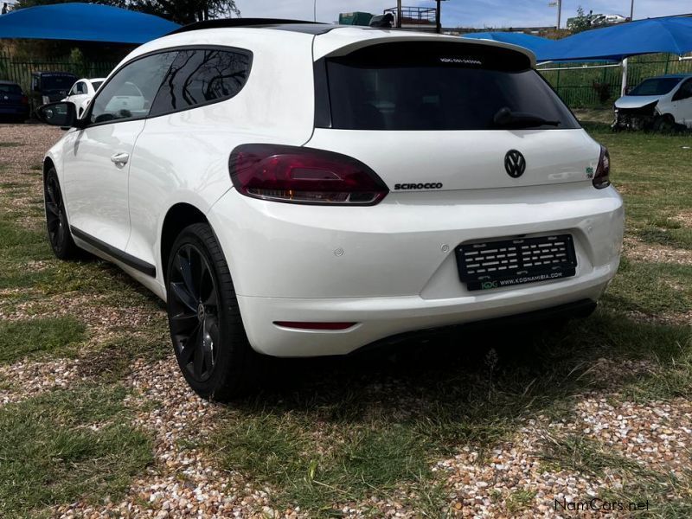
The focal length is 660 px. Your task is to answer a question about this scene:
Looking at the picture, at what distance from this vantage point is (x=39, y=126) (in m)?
21.0

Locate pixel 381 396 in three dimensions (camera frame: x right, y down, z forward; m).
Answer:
(0.15, 0.60, 2.87)

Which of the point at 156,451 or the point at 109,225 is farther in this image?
the point at 109,225

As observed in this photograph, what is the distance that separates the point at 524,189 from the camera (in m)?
2.65

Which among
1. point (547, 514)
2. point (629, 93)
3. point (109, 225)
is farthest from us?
point (629, 93)

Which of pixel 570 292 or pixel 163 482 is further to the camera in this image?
pixel 570 292

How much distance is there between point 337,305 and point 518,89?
1328mm

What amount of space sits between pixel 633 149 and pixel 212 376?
14.2 m

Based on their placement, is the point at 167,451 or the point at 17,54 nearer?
the point at 167,451

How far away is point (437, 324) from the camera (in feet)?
8.13

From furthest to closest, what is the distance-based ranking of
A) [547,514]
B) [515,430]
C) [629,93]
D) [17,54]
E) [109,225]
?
[17,54] → [629,93] → [109,225] → [515,430] → [547,514]

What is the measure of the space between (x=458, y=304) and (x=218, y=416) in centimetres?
108

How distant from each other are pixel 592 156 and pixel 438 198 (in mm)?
887

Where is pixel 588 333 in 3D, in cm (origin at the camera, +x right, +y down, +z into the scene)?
(129, 39, 352)

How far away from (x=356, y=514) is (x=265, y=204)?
108 centimetres

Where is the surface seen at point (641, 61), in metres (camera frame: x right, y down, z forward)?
(13.03, -8.72, 29.14)

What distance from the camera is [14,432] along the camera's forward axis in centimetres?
254

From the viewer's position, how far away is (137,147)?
3.33 meters

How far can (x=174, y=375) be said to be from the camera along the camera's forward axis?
311 cm

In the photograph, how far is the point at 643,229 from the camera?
620 centimetres

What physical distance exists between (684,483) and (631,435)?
33cm

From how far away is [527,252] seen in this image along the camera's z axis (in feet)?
8.53

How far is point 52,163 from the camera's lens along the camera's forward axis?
488 centimetres
